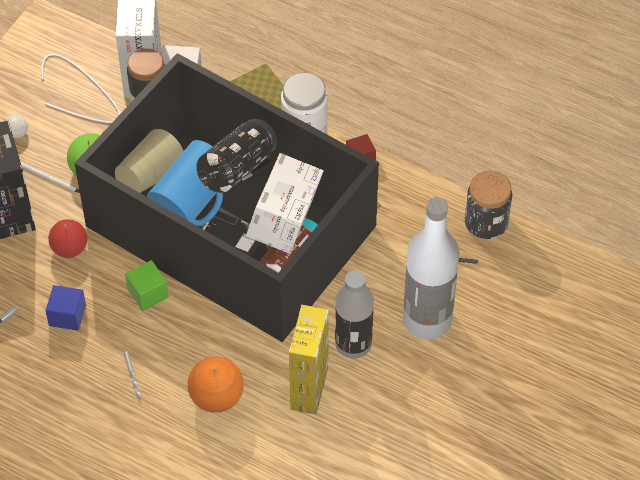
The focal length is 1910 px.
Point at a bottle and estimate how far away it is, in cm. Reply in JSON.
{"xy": [354, 317], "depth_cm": 280.1}
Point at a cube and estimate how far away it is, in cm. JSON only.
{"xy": [146, 285], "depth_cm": 291.8}
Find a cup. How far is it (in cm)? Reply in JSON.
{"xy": [149, 160], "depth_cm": 296.2}
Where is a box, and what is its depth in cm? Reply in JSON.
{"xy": [284, 203], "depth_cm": 287.4}
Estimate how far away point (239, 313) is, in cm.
292.9
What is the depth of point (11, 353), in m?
2.906
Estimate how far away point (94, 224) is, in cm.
300.9
